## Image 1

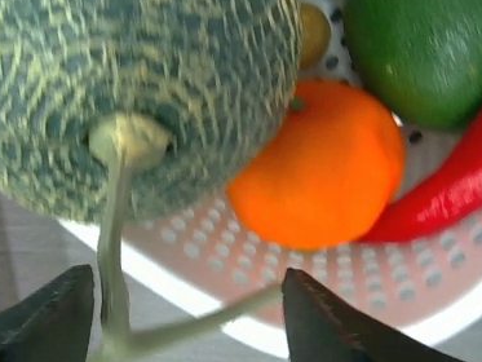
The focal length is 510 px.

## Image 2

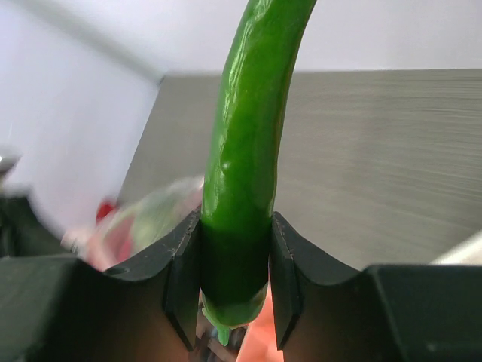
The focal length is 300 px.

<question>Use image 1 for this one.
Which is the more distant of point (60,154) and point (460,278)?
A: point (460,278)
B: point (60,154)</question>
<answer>A</answer>
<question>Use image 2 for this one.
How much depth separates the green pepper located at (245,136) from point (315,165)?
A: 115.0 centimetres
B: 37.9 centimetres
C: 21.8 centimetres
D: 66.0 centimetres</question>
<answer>B</answer>
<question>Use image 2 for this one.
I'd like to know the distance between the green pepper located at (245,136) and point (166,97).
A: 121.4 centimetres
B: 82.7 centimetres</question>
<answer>B</answer>
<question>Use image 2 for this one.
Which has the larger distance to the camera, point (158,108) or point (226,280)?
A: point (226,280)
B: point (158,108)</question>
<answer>B</answer>
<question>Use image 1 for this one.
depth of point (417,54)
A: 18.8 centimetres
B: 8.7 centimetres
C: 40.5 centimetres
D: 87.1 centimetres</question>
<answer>A</answer>
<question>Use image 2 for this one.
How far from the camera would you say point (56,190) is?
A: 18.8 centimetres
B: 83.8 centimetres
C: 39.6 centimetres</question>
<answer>B</answer>
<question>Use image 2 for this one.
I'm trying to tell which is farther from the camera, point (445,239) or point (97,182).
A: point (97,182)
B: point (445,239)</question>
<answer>A</answer>
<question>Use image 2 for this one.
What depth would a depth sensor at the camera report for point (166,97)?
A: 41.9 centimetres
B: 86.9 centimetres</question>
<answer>B</answer>
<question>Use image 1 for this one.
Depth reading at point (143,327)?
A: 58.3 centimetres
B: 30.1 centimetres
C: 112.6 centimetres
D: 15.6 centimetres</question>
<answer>B</answer>
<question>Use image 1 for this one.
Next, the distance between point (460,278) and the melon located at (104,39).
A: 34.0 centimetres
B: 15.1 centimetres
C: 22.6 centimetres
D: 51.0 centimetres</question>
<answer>B</answer>
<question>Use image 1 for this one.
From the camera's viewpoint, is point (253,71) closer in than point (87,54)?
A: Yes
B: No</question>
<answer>B</answer>
